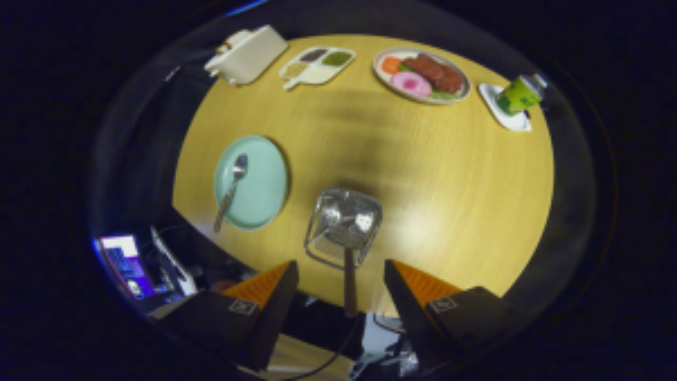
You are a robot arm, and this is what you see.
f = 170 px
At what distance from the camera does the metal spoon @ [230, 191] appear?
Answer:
~32.2cm
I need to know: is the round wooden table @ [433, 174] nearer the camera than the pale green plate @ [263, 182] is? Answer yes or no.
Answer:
yes
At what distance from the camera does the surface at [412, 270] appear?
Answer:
~11.5cm
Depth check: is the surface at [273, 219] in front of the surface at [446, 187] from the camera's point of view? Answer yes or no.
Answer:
no
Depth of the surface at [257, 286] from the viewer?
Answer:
~9.3cm
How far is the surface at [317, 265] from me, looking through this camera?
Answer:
~29.1cm
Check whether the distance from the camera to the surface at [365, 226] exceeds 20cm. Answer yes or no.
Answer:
yes
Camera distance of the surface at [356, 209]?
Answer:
~26.0cm
